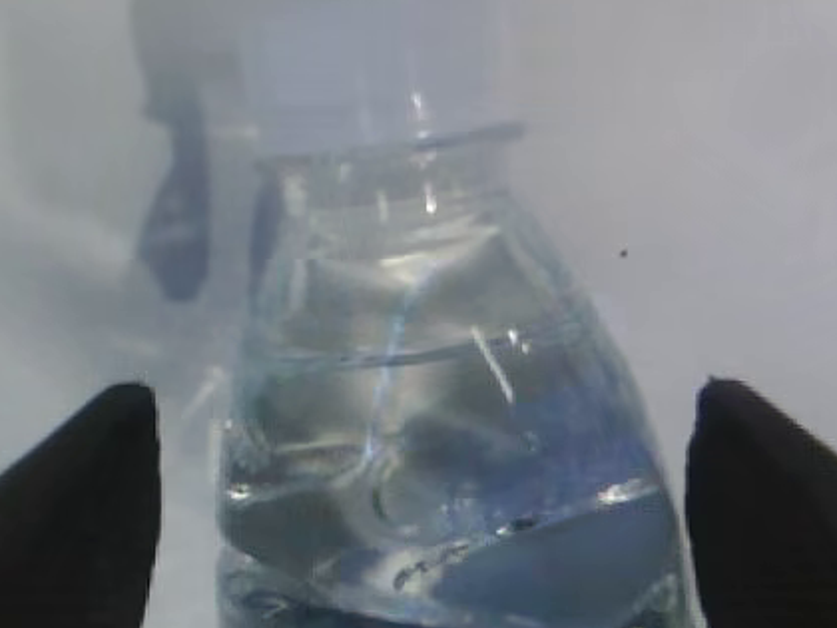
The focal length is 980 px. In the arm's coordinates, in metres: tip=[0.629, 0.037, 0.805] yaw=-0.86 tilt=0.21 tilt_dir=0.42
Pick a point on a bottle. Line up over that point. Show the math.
Bottle: at (441, 485)
Going straight down, the gripper lands at: (411, 390)
Error right in the picture ≈ 0.005 m
Error up in the picture ≈ -0.013 m
Picture right, in the arm's axes = (cos(yaw), sin(yaw)) = (cos(-0.86), sin(-0.86)) = (0.652, -0.758)
Picture up, in the arm's axes = (-sin(yaw), cos(yaw)) = (0.758, 0.652)
Move = error right × picture right + error up × picture up = 0.005 × (0.652, -0.758) + (-0.013) × (0.758, 0.652) = (-0.007, -0.012) m
Goal = tip + move = (0.629, 0.037) + (-0.007, -0.012) = (0.622, 0.025) m
Distance to move = √((-0.007)² + (-0.012)²) = 0.014 m
Lined up before the move (within 0.02 m)? 0.014 < 0.02, so yes
